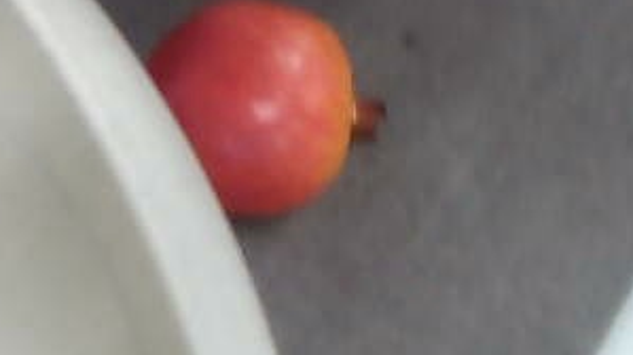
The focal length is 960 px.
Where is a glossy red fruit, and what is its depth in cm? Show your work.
Pixel: (250, 72)
Edges: (208, 6), (323, 188)
Span in the image = √((323 − 208)² + (188 − 6)²) = 215 px
Real span ≈ 7.6 cm
Depth = focal length × real span ÷ span in the image = 960 × 7.6 ÷ 215 = 33.9 cm
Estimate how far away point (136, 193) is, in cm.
8.5
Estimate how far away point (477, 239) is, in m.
0.384
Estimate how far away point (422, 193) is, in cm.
38.9
